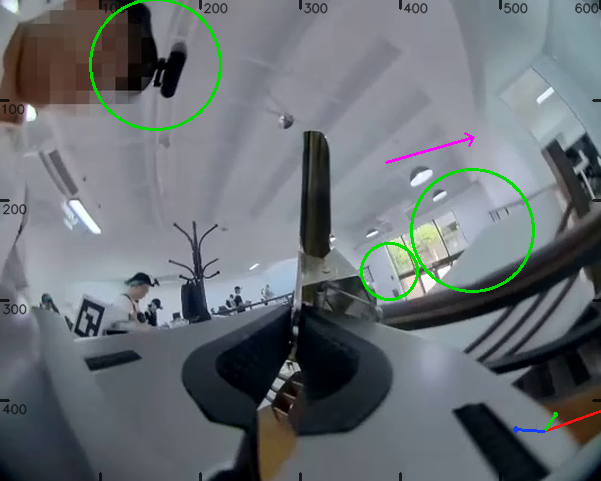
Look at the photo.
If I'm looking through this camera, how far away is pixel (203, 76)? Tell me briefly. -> Pixel (203, 76) is at a depth of 1.40 metres.
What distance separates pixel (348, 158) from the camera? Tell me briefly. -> The z-distance from the camera to pixel (348, 158) is 3.66 metres.
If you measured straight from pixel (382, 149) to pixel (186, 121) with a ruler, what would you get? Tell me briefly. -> The Euclidean distance from pixel (382, 149) to pixel (186, 121) measures 3.98 metres.
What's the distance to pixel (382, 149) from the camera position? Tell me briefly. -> Relative to the camera, pixel (382, 149) sits at a depth of 3.52 metres.
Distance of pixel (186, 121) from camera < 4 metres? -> yep
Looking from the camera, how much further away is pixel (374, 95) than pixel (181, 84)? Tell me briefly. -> Taking pixel (181, 84) as the reference, pixel (374, 95) is farther away by 0.97 metres.
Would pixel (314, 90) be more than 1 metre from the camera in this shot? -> yep
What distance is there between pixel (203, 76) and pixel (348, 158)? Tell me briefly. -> The segment joining pixel (203, 76) and pixel (348, 158) has a length of 3.27 metres.
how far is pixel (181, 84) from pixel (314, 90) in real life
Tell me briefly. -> The distance of pixel (314, 90) from pixel (181, 84) is about 1.89 metres.
